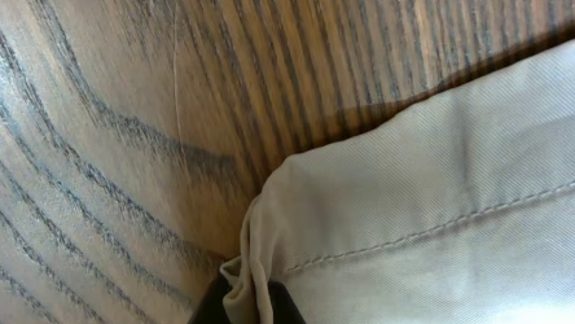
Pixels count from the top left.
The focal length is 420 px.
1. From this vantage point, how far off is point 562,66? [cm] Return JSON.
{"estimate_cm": 8.6}
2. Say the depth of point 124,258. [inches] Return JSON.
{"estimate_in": 3.5}
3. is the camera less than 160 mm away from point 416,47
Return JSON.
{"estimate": true}
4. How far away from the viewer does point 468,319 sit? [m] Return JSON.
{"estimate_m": 0.105}
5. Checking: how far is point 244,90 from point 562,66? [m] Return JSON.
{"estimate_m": 0.062}
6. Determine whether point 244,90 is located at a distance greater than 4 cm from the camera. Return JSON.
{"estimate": true}
